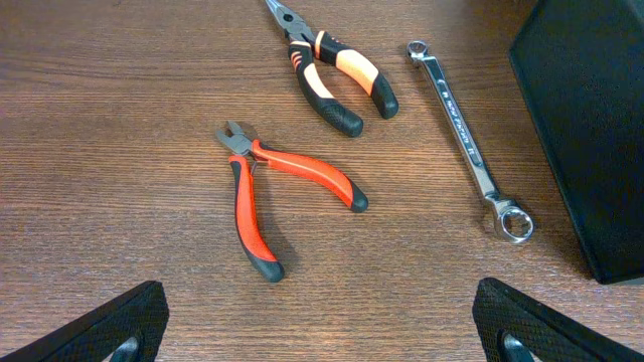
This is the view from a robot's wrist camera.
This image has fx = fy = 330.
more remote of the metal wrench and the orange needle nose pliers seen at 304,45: the orange needle nose pliers
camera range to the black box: 19 centimeters
